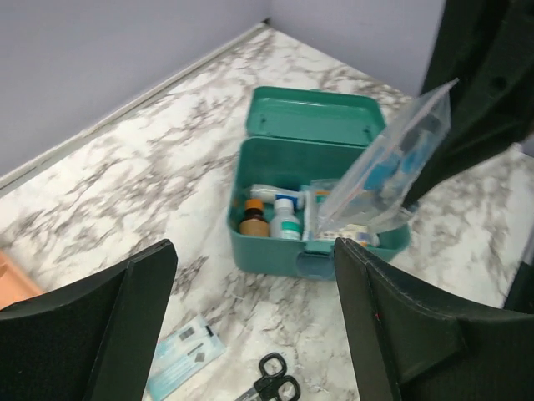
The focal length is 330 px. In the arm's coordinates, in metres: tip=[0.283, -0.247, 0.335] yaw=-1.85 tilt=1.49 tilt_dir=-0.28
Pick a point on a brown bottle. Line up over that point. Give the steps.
Brown bottle: pixel (253, 225)
Spot straight below the gripper: (251, 366)
Error right in the picture ≈ -0.002 m
Error up in the picture ≈ 0.174 m
Picture right, in the arm's axes = (cos(yaw), sin(yaw)) = (cos(-1.85), sin(-1.85)) = (-0.276, -0.961)
Picture up, in the arm's axes = (-sin(yaw), cos(yaw)) = (0.961, -0.276)
Move = error right × picture right + error up × picture up = -0.002 × (-0.276, -0.961) + 0.174 × (0.961, -0.276) = (0.168, -0.046) m
Target = tip + move = (0.283, -0.247) + (0.168, -0.046) = (0.451, -0.293) m
Length of the move = √(0.168² + (-0.046)²) = 0.174 m
Already lined up (within 0.02 m)? 0.174 ≥ 0.02, so no
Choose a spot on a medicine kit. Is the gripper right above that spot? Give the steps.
Medicine kit: pixel (292, 154)
Spot straight below the gripper: (251, 366)
Error right in the picture ≈ 0.052 m
Error up in the picture ≈ 0.261 m
Picture right, in the arm's axes = (cos(yaw), sin(yaw)) = (cos(-1.85), sin(-1.85)) = (-0.276, -0.961)
Picture up, in the arm's axes = (-sin(yaw), cos(yaw)) = (0.961, -0.276)
Move = error right × picture right + error up × picture up = 0.052 × (-0.276, -0.961) + 0.261 × (0.961, -0.276) = (0.236, -0.122) m
Target = tip + move = (0.283, -0.247) + (0.236, -0.122) = (0.519, -0.369) m
Length of the move = √(0.236² + (-0.122)²) = 0.266 m
Lined up (within 0.02 m)? 0.266 ≥ 0.02, so no
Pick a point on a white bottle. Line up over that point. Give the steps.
White bottle: pixel (284, 225)
Spot straight below the gripper: (251, 366)
Error right in the picture ≈ 0.043 m
Error up in the picture ≈ 0.174 m
Picture right, in the arm's axes = (cos(yaw), sin(yaw)) = (cos(-1.85), sin(-1.85)) = (-0.276, -0.961)
Picture up, in the arm's axes = (-sin(yaw), cos(yaw)) = (0.961, -0.276)
Move = error right × picture right + error up × picture up = 0.043 × (-0.276, -0.961) + 0.174 × (0.961, -0.276) = (0.155, -0.089) m
Target = tip + move = (0.283, -0.247) + (0.155, -0.089) = (0.438, -0.336) m
Length of the move = √(0.155² + (-0.089)²) = 0.179 m
Already lined up (within 0.02 m)? 0.179 ≥ 0.02, so no
